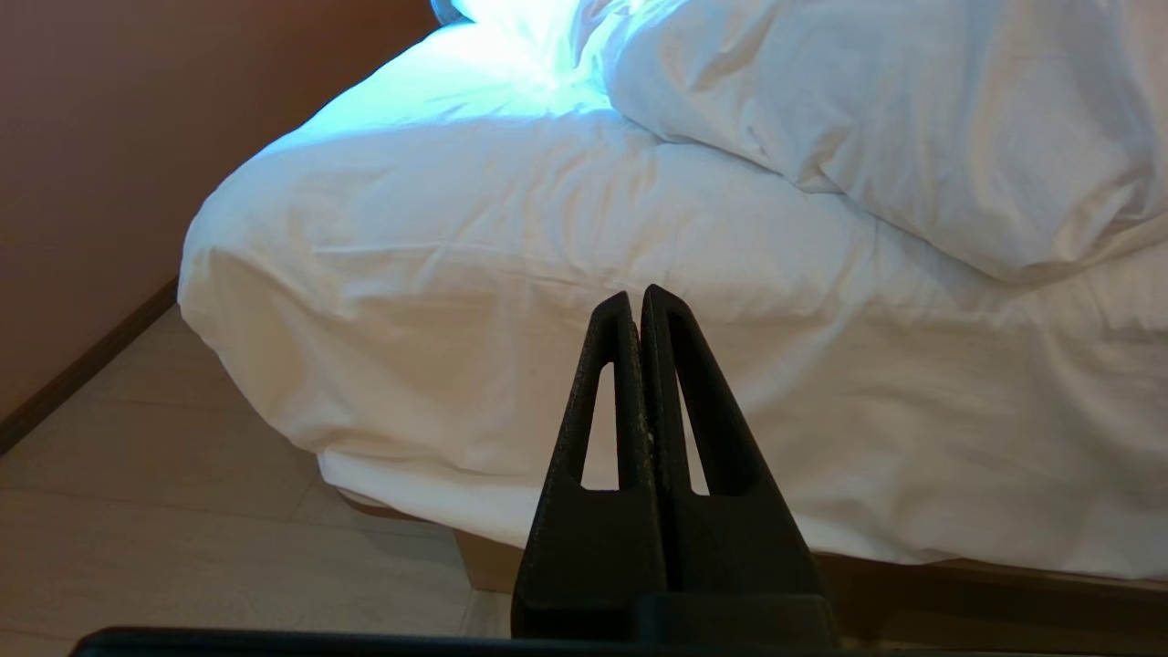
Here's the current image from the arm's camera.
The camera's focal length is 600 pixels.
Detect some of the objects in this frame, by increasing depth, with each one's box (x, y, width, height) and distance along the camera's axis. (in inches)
1. white duvet: [516, 0, 652, 281]; 12.8 in
2. bed with white sheet: [180, 24, 988, 554]; 17.5 in

